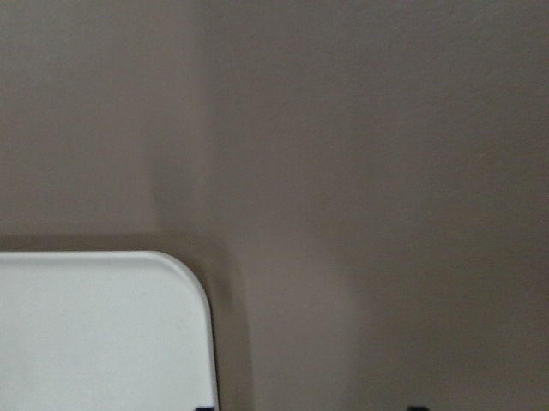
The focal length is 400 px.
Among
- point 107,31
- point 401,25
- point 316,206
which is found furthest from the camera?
point 107,31

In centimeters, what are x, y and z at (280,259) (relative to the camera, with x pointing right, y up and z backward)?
(0.2, -2.8, -20.0)

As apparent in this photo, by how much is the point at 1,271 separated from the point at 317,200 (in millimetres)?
217

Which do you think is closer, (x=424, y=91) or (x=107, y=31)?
(x=424, y=91)

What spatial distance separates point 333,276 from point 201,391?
104mm

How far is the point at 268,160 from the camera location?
0.639ft

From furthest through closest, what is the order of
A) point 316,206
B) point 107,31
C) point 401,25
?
1. point 107,31
2. point 316,206
3. point 401,25

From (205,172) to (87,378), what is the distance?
0.524 ft

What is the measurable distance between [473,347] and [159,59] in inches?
8.08

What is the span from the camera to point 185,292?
0.216m

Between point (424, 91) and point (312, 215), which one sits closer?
point (424, 91)

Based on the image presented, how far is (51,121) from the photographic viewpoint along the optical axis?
0.766ft

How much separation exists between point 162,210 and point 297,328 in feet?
0.315

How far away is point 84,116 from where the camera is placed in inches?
8.87

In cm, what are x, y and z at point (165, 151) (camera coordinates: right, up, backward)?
(-5.8, 2.8, -21.2)

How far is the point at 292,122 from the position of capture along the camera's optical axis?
188 mm

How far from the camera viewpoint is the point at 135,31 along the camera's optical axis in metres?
0.207

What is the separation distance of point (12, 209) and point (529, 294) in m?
0.291

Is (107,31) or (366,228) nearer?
(366,228)

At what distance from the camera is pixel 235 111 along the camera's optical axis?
7.72 inches

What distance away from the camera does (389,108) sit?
0.174 meters

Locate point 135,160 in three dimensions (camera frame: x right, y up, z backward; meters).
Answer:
(-0.077, 0.024, -0.219)

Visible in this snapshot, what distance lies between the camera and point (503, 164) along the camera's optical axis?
16.3cm
